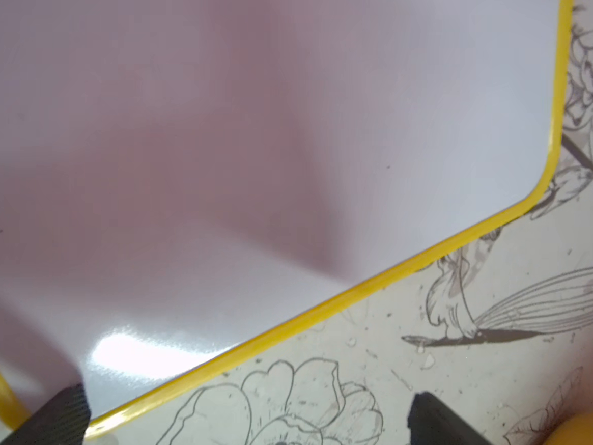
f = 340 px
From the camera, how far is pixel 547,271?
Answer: Around 18.8 cm.
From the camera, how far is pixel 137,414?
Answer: Around 10.2 cm.
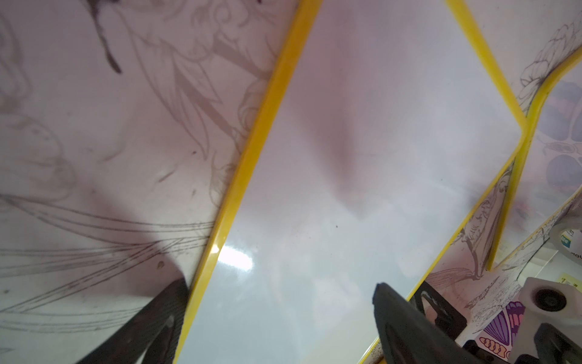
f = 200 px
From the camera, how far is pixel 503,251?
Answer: Around 30.8 cm.
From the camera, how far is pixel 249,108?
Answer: Around 7.3 cm.
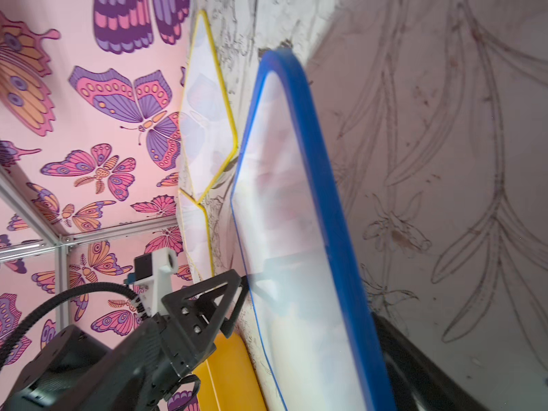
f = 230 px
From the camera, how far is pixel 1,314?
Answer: Around 63.6 cm.
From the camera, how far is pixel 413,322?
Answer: Around 14.0 cm.
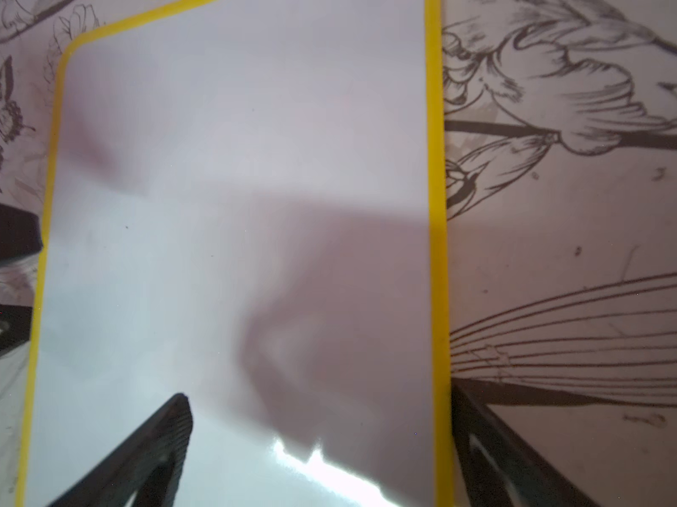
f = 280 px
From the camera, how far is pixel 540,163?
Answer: Around 10.2 cm.
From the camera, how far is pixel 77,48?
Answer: Around 16.2 cm.
